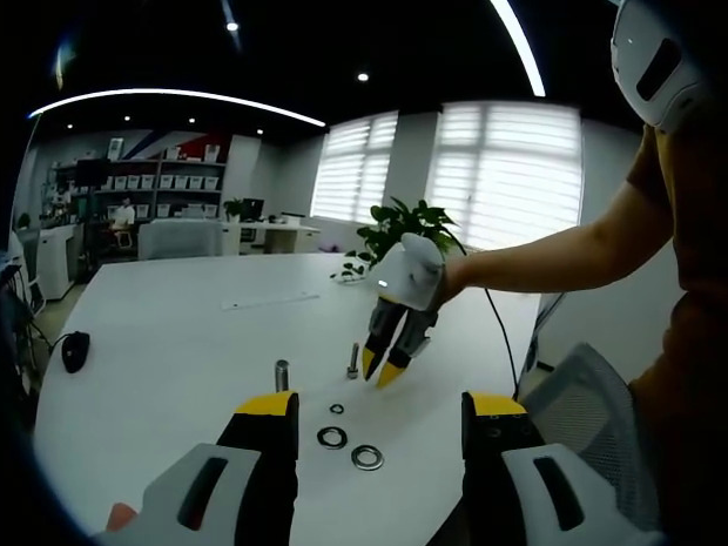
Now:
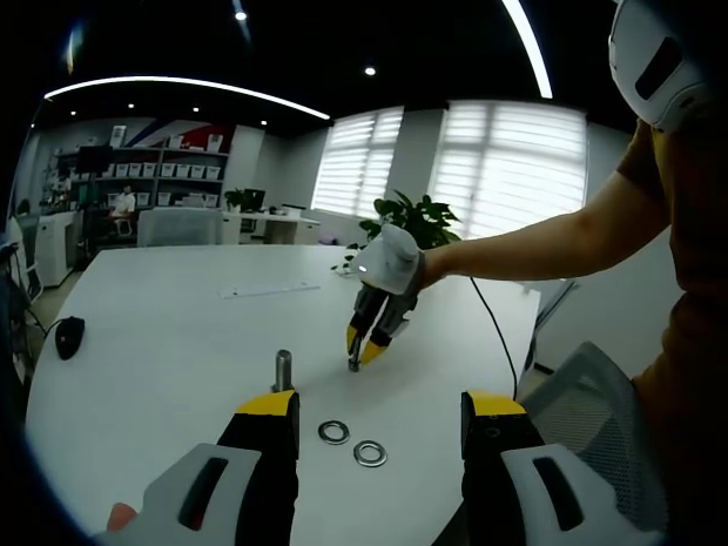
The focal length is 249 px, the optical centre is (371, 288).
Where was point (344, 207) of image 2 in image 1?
[343, 213]
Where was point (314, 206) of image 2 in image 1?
[313, 213]
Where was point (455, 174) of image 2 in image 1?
[451, 176]
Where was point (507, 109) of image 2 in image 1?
[501, 109]
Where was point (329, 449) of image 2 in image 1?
[328, 453]
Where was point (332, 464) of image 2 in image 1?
[332, 468]
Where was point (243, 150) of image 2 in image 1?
[240, 160]
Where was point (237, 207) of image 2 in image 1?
[236, 216]
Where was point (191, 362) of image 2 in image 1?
[195, 373]
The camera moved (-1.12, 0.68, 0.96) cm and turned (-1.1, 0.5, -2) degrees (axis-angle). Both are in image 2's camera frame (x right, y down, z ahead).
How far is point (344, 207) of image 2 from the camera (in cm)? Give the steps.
In image 1: (343, 213)
Lens distortion: small
With the camera's turn undone = (343, 213) rotated by (1.1, -0.5, 2) degrees = (343, 207)
Parallax in x = 343 - 344 = -1 px, too small to triangulate
Depth by eye ≈ 336.7 cm
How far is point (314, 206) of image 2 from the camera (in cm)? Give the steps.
In image 1: (313, 213)
Lens distortion: small
With the camera's turn undone = (313, 213) rotated by (1.1, -0.5, 2) degrees = (313, 206)
Parallax in x = 313 - 314 = -1 px, too small to triangulate
Depth by eye ≈ 381.0 cm
